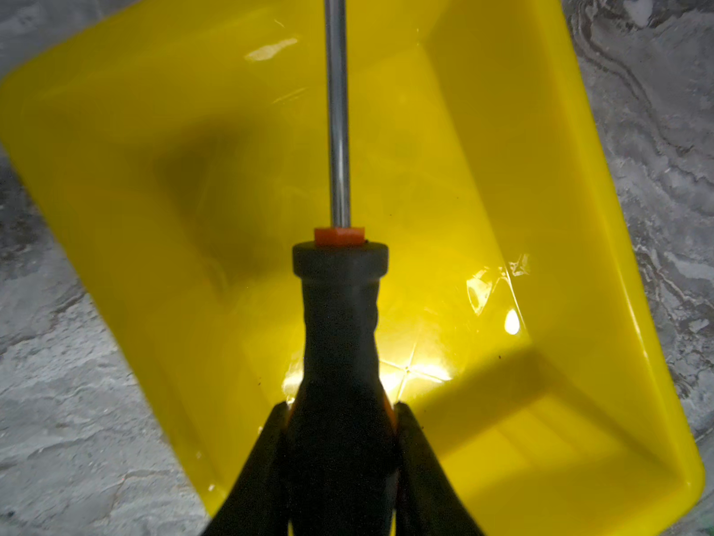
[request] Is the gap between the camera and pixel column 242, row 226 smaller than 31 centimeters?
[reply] Yes
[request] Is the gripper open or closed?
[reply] Closed on a tool's handle
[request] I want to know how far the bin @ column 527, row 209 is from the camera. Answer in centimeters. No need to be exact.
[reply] Close to 14 centimeters.
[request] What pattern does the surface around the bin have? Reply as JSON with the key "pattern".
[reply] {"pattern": "marbled, with wavy veins"}
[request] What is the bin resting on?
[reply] A grey stone-look surface
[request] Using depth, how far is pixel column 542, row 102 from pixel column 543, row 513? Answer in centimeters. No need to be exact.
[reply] Best guess: 17 centimeters.
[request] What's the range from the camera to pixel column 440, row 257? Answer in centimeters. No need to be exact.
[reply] 18 centimeters or so.
